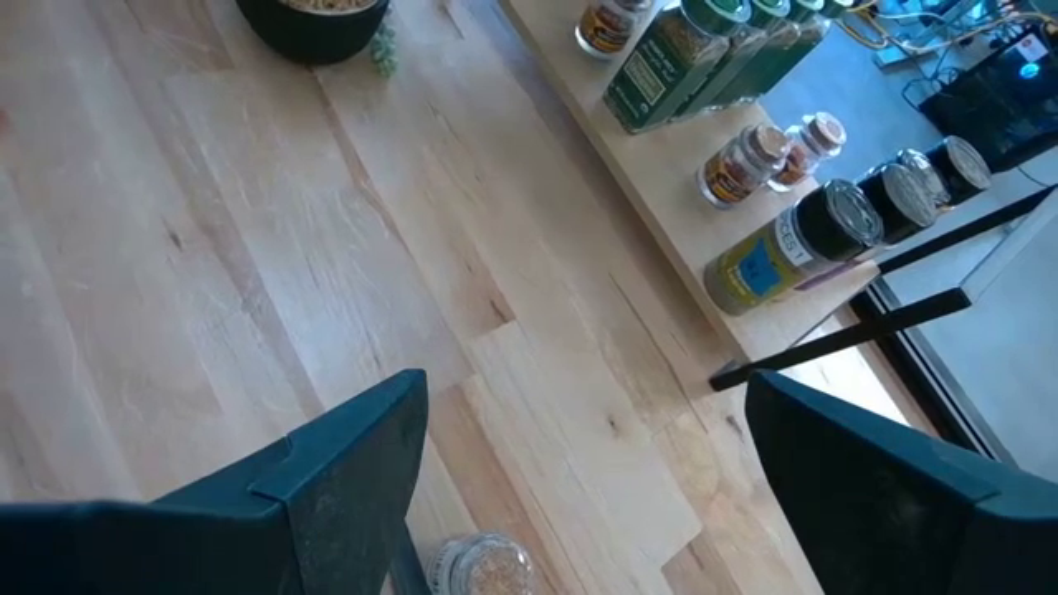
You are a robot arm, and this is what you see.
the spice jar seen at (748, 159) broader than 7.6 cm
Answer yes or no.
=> no
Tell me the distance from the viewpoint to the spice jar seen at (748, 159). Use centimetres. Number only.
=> 37.6
